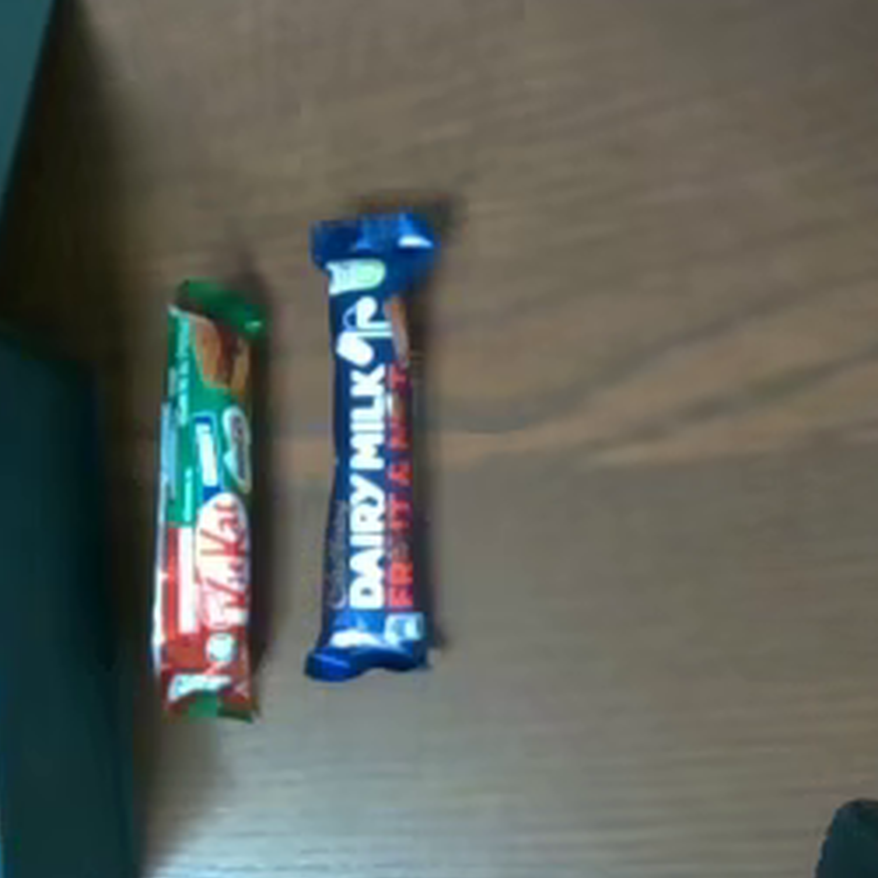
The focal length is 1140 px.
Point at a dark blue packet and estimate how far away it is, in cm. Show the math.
Pixel: (376, 253)
Endpoints: (367, 670), (374, 215)
Span in the image = sqrt((374 - 367)^2 + (670 - 215)^2) = 455 px
Real span ≈ 14.2 cm
Depth = focal length * real span / span in the image = 1140 * 14.2 / 455 = 35.6 cm
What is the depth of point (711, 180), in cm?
35.4
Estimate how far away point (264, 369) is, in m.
0.387
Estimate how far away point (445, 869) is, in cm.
35.1
